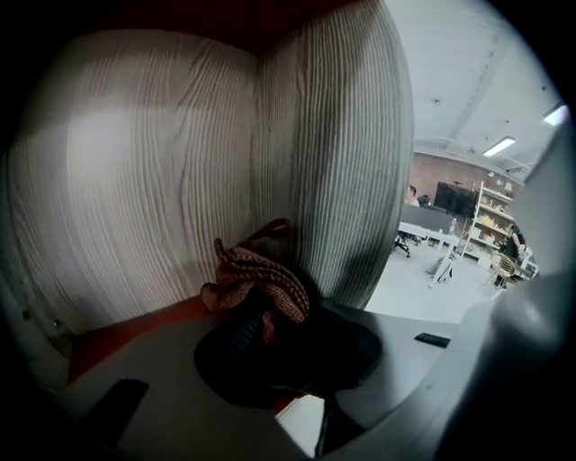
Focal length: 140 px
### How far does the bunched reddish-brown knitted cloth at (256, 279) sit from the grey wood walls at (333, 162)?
3.4 inches

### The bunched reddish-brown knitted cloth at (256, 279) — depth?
3.4 inches

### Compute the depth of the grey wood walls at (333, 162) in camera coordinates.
2.8 inches

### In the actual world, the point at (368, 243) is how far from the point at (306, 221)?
1.9 inches

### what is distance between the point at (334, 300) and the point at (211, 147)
6.7 inches

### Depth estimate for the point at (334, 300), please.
4.0 inches

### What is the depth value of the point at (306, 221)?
4.0 inches

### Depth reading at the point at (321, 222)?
3.8 inches

